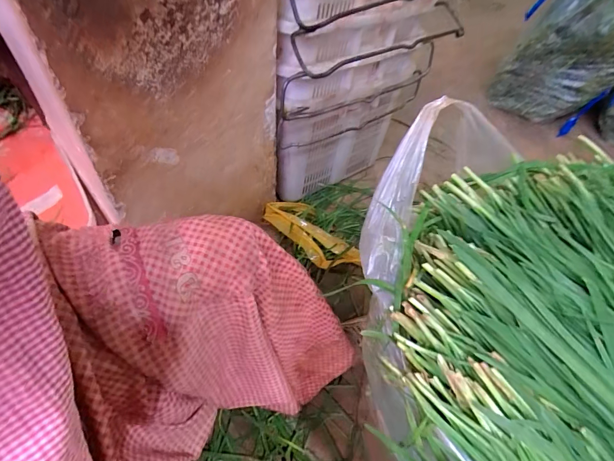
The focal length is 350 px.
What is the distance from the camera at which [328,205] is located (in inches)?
41.54

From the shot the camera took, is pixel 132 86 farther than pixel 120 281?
Yes

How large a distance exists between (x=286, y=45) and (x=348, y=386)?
2.190 ft

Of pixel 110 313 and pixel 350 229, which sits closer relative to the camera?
pixel 110 313

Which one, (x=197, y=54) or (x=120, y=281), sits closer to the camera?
(x=120, y=281)

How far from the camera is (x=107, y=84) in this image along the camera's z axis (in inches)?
19.75

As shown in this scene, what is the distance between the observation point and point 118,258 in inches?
14.96

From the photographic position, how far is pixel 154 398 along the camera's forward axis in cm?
41.0

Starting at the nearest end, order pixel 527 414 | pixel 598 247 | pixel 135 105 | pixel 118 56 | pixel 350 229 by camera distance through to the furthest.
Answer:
pixel 527 414 → pixel 598 247 → pixel 118 56 → pixel 135 105 → pixel 350 229

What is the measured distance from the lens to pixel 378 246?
36.3 centimetres

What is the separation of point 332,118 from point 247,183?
0.26 m

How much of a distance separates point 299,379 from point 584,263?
1.531ft

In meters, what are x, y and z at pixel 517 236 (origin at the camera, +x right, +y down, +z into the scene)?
(0.212, 0.006, 0.353)

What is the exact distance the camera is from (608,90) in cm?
118.4

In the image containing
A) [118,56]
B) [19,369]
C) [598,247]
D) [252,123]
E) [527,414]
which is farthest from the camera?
[252,123]

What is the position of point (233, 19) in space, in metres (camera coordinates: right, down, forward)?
(-0.120, -0.342, 0.571)

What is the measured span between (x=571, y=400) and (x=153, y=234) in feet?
1.39

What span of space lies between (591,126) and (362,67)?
1.09 meters

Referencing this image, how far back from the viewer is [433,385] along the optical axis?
1.040 ft

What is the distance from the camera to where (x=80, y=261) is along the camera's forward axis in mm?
383

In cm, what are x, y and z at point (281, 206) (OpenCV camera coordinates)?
(-6.9, -6.4, 94.0)

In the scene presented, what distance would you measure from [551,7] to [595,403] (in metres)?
1.35

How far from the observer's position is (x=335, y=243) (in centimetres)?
91.0
